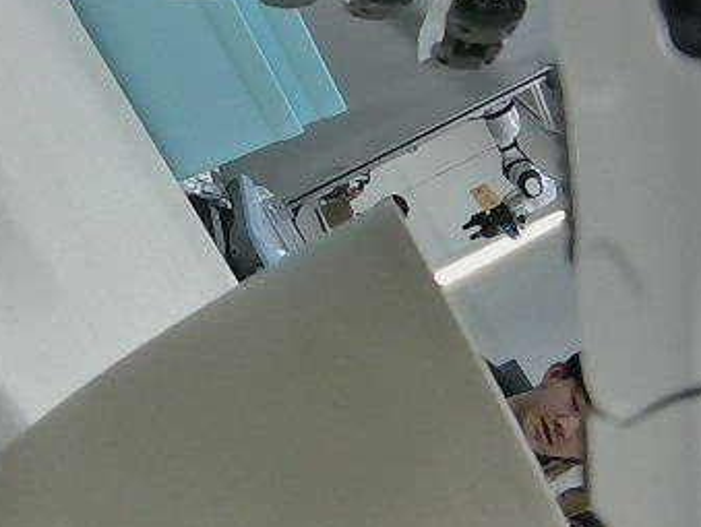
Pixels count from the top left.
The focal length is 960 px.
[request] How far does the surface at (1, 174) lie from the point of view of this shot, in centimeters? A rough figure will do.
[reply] about 31 centimeters
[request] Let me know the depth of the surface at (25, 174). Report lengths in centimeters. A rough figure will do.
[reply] about 33 centimeters
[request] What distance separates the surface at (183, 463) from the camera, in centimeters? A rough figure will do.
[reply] about 16 centimeters
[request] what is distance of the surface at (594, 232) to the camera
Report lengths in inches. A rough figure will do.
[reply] about 4 inches
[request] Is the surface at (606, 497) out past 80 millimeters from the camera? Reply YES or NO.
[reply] YES
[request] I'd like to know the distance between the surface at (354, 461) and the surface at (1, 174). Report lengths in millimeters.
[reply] about 196 millimeters
